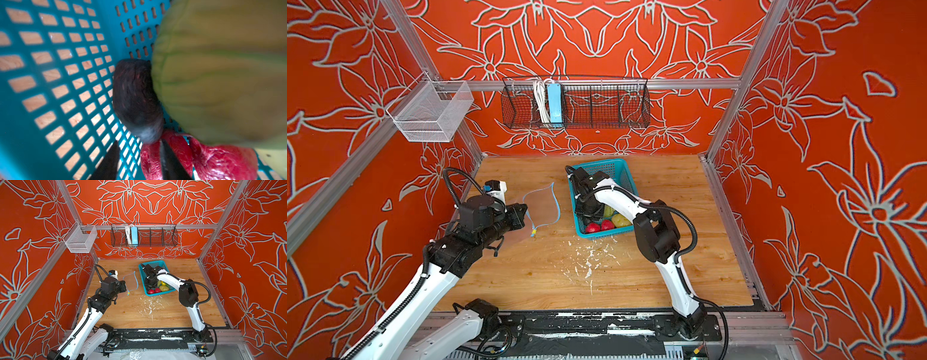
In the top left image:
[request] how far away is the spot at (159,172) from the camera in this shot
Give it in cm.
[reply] approximately 9.9 cm
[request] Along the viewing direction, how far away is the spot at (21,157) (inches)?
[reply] approximately 2.0 in
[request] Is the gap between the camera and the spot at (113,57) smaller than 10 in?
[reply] yes
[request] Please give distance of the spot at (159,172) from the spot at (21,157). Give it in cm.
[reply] approximately 10.3 cm
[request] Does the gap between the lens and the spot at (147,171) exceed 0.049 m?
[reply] yes
